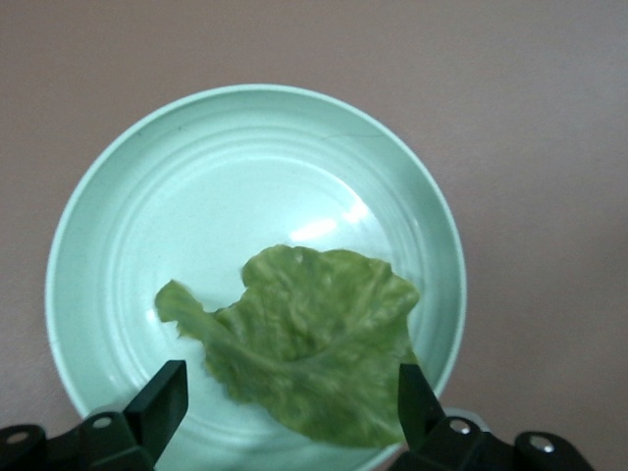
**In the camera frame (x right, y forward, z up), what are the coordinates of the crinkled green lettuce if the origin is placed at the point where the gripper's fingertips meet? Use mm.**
(9, 25, 15)

